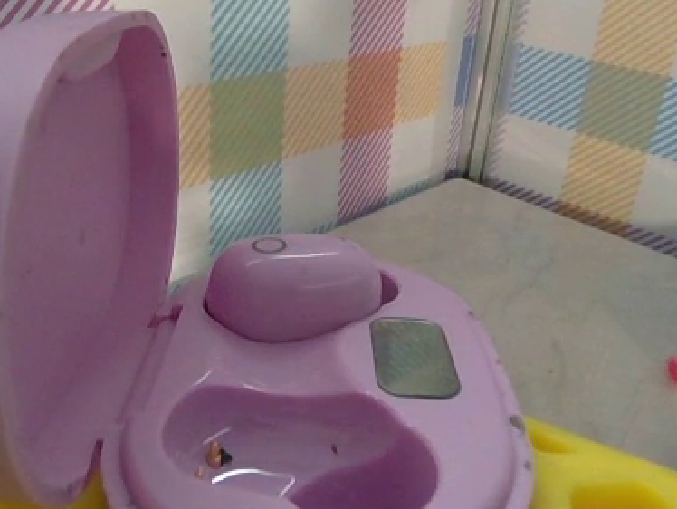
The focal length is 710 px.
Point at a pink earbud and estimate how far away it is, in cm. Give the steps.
Position in the image: (290, 287)
Endpoints: (206, 294), (381, 278)
Size in pixels = sqrt((381 - 206)^2 + (294 - 278)^2) = 176 px
Actual size ≈ 2.1 cm
Distance from the camera = focal length * actual size / size in pixels = 710 * 2.1 / 176 = 8.5 cm
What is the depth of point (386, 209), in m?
0.782
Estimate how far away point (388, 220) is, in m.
0.757
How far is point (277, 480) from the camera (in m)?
0.064
